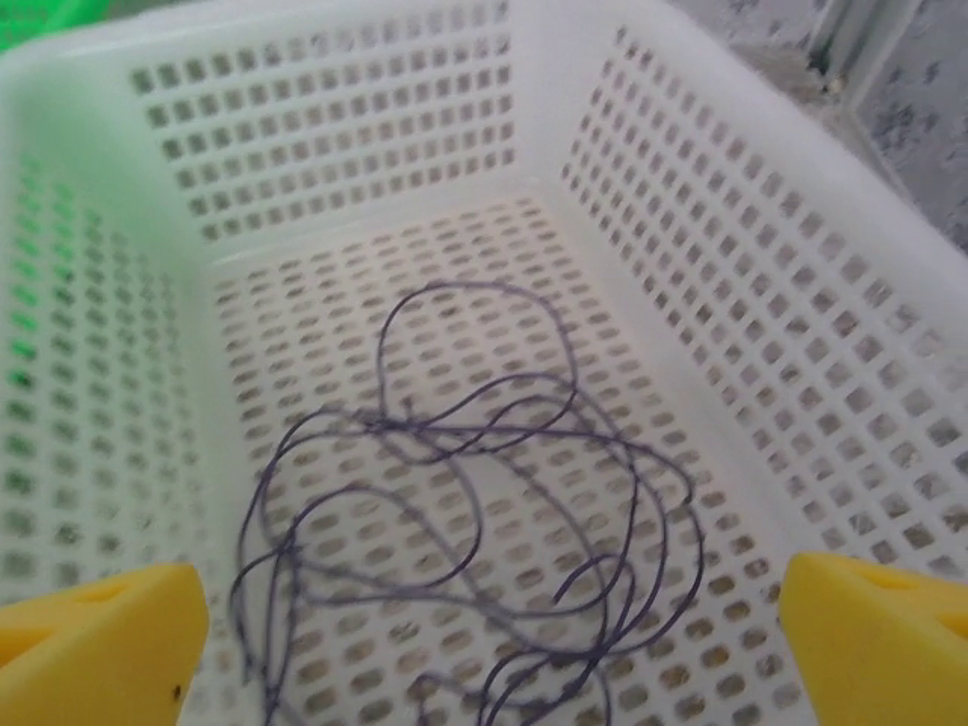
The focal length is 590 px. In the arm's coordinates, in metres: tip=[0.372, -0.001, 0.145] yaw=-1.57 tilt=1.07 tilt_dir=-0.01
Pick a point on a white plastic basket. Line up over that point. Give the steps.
White plastic basket: pixel (233, 177)
Going straight down, the gripper lands at: (488, 691)
Gap right in the picture: about -0.114 m
Gap up in the picture: about 0.203 m
Picture right, in the arm's axes = (cos(yaw), sin(yaw)) = (cos(-1.57), sin(-1.57)) = (0.001, -1.000)
Picture up, in the arm's axes = (-sin(yaw), cos(yaw)) = (1.000, 0.001)
Move = gap right * picture right + gap up * picture up = -0.114 * (0.001, -1.000) + 0.203 * (1.000, 0.001) = (0.203, 0.114) m
Goal = tip + move = (0.372, -0.001) + (0.203, 0.114) = (0.575, 0.113) m
Distance to move = sqrt(0.203^2 + 0.114^2) = 0.233 m
Lined up to begin with (within 0.02 m)? 0.233 >= 0.02, so no
